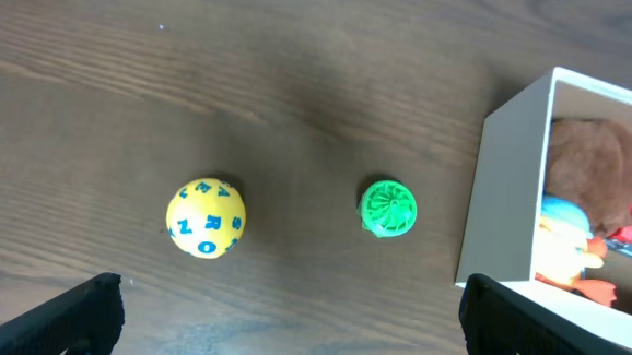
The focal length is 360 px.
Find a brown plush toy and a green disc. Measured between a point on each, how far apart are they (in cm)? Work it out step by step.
Brown plush toy: at (588, 178), depth ≈ 29.3 cm
Green disc: at (387, 210), depth ≈ 32.2 cm
Difference across the image ≈ 16.3 cm
Depth difference = 32.2 − 29.3 = 2.9 cm
Total distance = √(difference across the image² + depth difference²) = √(16.3² + 2.9²) = 16.6 cm
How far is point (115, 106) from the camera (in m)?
0.365
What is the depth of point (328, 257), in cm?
33.3
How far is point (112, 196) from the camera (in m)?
0.335
